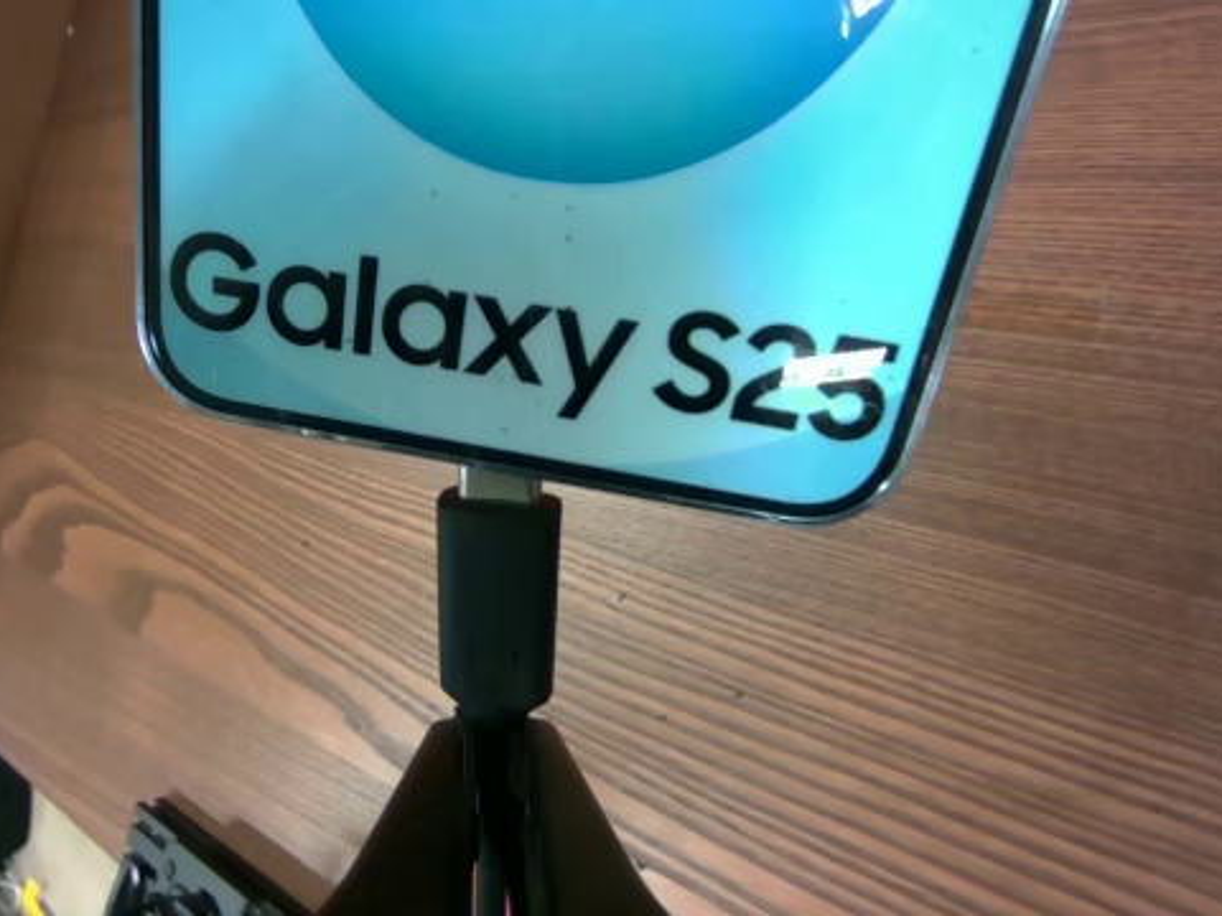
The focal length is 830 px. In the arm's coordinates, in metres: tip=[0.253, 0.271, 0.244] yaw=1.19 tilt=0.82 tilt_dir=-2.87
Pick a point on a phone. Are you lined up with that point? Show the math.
Phone: at (563, 237)
Where the gripper would land if lowered vertically: (874, 665)
Error right in the image ≈ 0.025 m, after correcting for the viewing angle (in raw pixels, the point is left of the landing spot)
Error up in the image ≈ 0.046 m
Image right, in the arm's axes = (cos(yaw), sin(yaw)) = (cos(1.19), sin(1.19)) = (0.372, 0.928)
Image up, in the arm's axes = (-sin(yaw), cos(yaw)) = (-0.928, 0.372)
Move = error right * image right + error up * image up = 0.025 * (0.372, 0.928) + 0.046 * (-0.928, 0.372) = (-0.033, 0.040) m
New position = tip + move = (0.253, 0.271) + (-0.033, 0.040) = (0.220, 0.311) m
Length of the move = sqrt((-0.033)^2 + 0.040^2) = 0.052 m
Lined up (within 0.02 m)? 0.052 >= 0.02, so no
